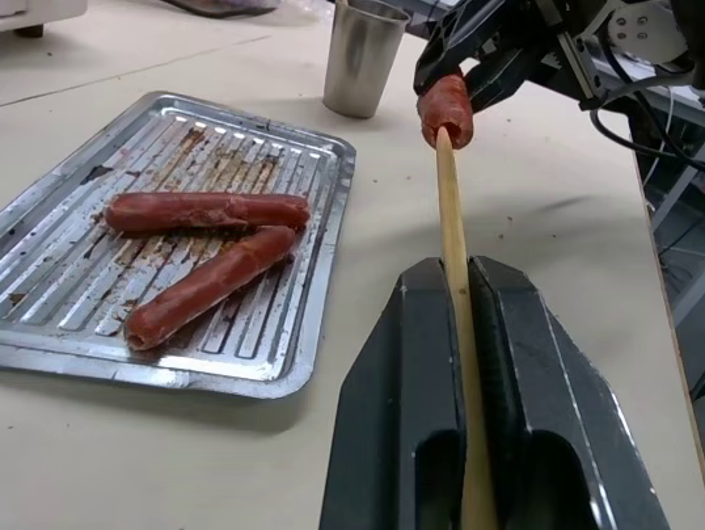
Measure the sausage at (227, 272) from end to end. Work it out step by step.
Real span ≈ 8.5 cm
Opposite edges: (127, 340), (291, 229)
Span in pixels = √((291 − 127)² + (340 − 229)²) = 198 px
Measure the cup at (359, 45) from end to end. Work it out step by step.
Real span ≈ 10.3 cm
Opposite edges: (337, 111), (376, 0)
Span in pixels = √((376 − 337)² + (111 − 0)²) = 118 px
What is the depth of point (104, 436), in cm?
17.1
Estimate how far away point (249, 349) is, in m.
0.205
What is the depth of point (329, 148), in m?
0.360
